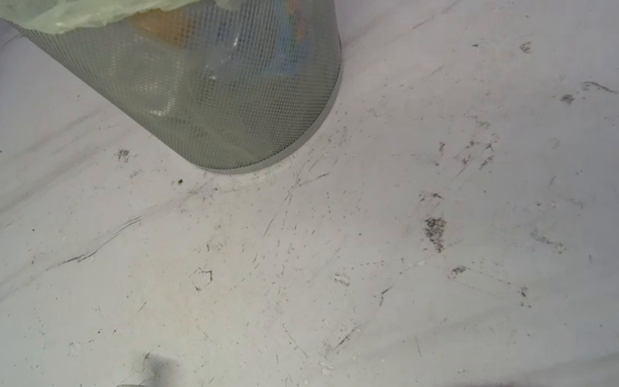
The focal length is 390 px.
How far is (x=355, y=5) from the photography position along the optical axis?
44.6 centimetres

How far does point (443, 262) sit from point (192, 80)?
0.235 meters

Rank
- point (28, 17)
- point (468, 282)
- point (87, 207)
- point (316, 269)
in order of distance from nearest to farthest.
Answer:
point (28, 17), point (468, 282), point (316, 269), point (87, 207)

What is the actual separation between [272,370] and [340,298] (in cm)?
8.3

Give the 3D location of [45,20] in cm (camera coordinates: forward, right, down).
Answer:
(16.9, -12.8, -7.9)

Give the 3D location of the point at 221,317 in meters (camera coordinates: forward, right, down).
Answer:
(0.357, -0.085, 0.110)

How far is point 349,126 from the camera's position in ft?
1.306

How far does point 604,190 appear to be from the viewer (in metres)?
0.335

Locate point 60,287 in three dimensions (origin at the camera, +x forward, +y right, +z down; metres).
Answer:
(0.408, -0.294, 0.104)

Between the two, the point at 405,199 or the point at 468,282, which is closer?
the point at 468,282

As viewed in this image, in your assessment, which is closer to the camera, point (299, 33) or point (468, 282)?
point (299, 33)

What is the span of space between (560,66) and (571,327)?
0.644 feet

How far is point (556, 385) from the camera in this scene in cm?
29.9

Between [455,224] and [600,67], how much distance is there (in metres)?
0.162

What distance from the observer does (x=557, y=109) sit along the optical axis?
0.363m

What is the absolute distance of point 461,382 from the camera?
30.8 centimetres

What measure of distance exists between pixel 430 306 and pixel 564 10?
26.6 centimetres

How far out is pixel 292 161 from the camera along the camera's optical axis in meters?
0.398

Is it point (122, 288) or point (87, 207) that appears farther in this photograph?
point (87, 207)

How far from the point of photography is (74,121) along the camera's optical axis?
0.494 meters

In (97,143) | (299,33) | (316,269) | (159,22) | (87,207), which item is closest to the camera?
(159,22)

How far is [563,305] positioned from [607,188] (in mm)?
88

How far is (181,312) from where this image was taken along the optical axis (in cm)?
36.7
